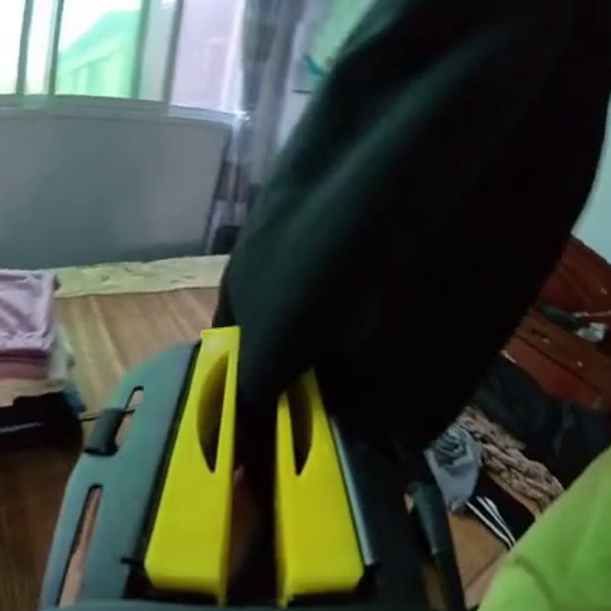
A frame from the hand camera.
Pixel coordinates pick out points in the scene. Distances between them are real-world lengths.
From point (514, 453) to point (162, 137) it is 2.27 m.
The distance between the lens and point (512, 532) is 0.77 m.
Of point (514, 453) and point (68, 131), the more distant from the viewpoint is point (68, 131).
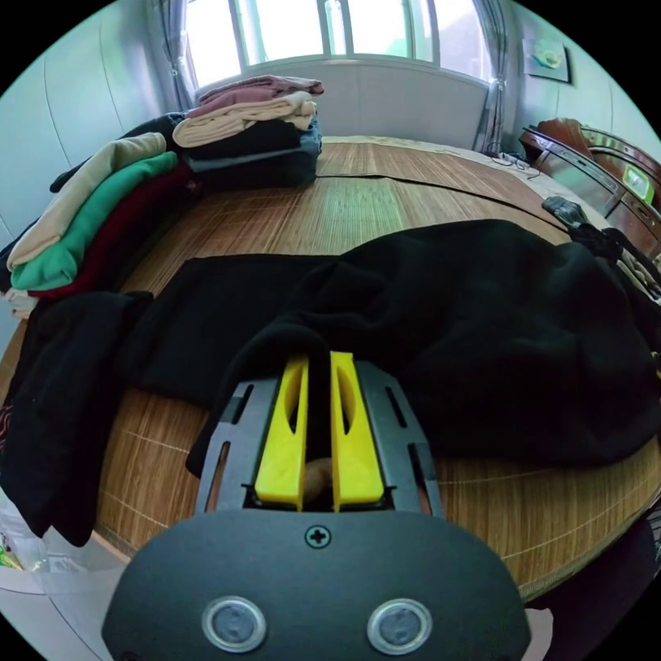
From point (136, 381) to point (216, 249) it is 0.24 m.
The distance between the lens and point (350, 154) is 0.69 m.
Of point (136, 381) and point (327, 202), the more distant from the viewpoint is point (327, 202).
